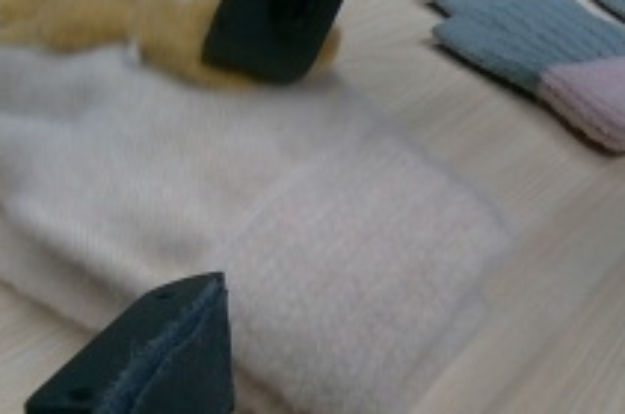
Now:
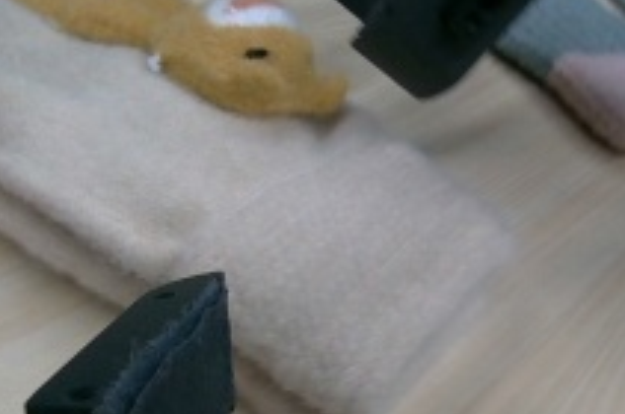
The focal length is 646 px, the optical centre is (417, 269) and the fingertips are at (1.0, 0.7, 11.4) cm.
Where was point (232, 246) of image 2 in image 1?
[236, 275]
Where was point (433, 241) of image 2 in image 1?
[431, 249]
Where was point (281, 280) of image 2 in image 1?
[285, 308]
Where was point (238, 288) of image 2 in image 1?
[243, 317]
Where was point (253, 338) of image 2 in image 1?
[261, 366]
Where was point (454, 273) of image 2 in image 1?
[452, 282]
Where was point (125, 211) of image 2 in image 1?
[133, 247]
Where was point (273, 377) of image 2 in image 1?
[284, 398]
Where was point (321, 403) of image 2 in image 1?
out of view
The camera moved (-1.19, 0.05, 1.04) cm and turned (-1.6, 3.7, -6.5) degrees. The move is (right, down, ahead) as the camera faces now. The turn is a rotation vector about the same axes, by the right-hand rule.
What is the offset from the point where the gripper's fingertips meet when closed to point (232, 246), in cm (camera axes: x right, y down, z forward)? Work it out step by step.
Match in image 1: (236, 275)
Lens distortion: small
With the camera's turn undone = (236, 275) rotated by (1.6, -3.7, 6.5) degrees = (192, 234)
Disparity in x = 192 - 232 = -40 px
Pixels from centre = 192 - 417 = -225 px
Depth = (focal length * move right - pixels from centre * move ahead) / disparity = (646 * (-1.19) - (-225) * 1.04) / (-40) = (-768.74 - (-234)) / (-40) = -534.74 / (-40) = 13.4 cm
Right of the camera = (x - centre x) * depth / focal length = (232 - 417) * 13.4 / 646 = -3.8 cm
Down from the camera = (y - centre y) * depth / focal length = (246 - 269) * 13.4 / 646 = -0.5 cm
From the fingertips = (right, down, depth) - fingertips = (-3.8, -0.5, 13.4) - (1.0, 0.7, 11.4) = (-4.8, -1.2, 2.0) cm
Is that point where the fingertips would close? no
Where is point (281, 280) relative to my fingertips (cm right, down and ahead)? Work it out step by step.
Match in image 1: (285, 308)
Lens distortion: small
With the camera's turn undone = (285, 308) rotated by (1.6, -3.7, 6.5) degrees = (239, 273)
Disparity in x = 239 - 281 = -42 px
Pixels from centre = 239 - 417 = -178 px
Depth = (focal length * move right - pixels from centre * move ahead) / disparity = (646 * (-1.19) - (-178) * 1.04) / (-42) = (-768.74 - (-185.12)) / (-42) = -583.62 / (-42) = 13.9 cm
Right of the camera = (x - centre x) * depth / focal length = (281 - 417) * 13.9 / 646 = -2.9 cm
Down from the camera = (y - centre y) * depth / focal length = (280 - 269) * 13.9 / 646 = 0.2 cm
From the fingertips = (right, down, depth) - fingertips = (-2.9, 0.2, 13.9) - (1.0, 0.7, 11.4) = (-3.9, -0.5, 2.5) cm
Is that point where the fingertips would close? no
